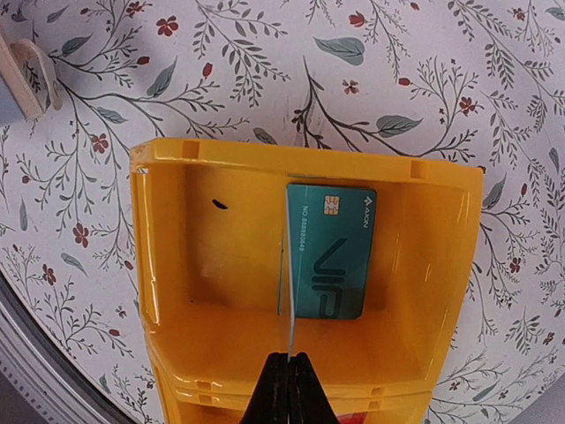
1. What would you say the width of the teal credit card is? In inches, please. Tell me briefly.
Close to 2.0in.
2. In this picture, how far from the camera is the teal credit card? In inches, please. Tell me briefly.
About 6.9in.
